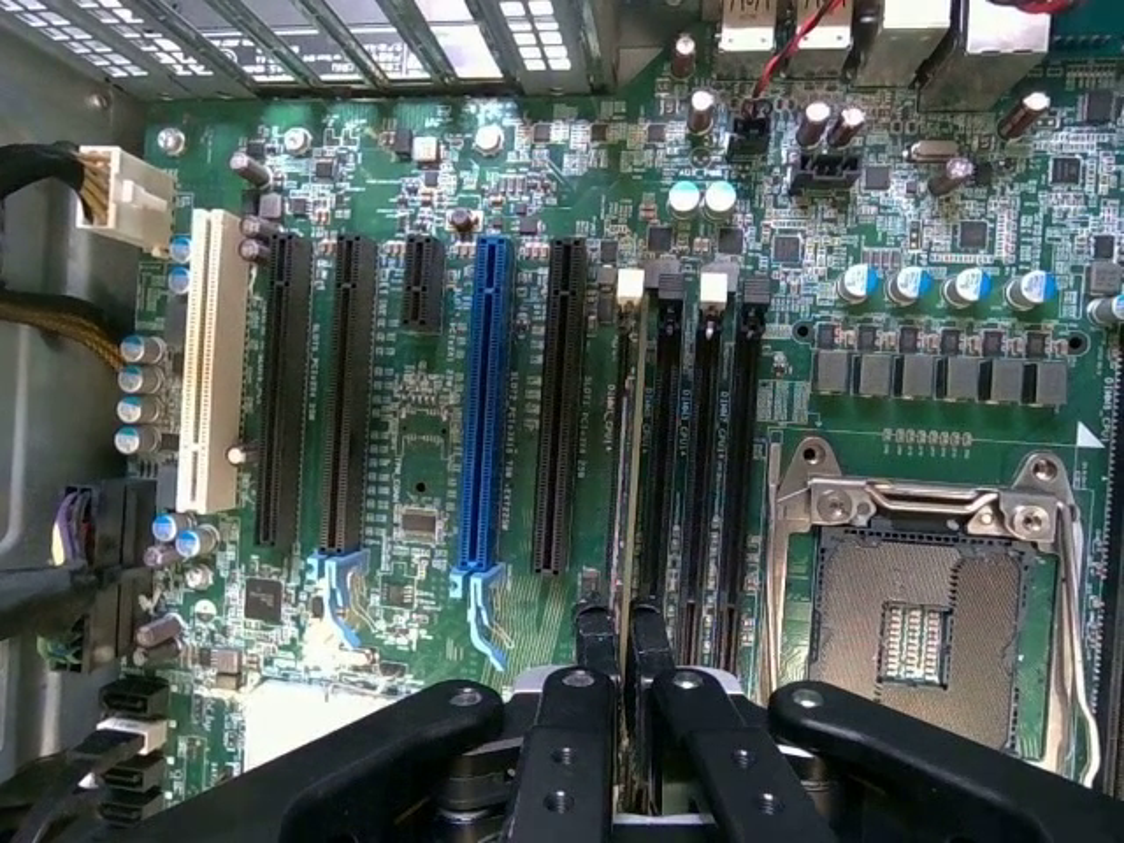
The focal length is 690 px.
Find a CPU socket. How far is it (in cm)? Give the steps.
Position in the image: (914, 613)
Edges: (765, 598), (1079, 615)
Span in pixels = √((1079 − 765)² + (615 − 598)²) = 314 px
Physical span ≈ 7.7 cm
Depth = focal length × physical span ÷ span in pixels = 690 × 7.7 ÷ 314 = 16.9 cm
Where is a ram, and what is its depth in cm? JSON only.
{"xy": [620, 459], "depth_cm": 18.7}
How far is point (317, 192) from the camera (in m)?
0.203
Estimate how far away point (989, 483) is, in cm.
17.5
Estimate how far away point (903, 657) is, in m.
0.177
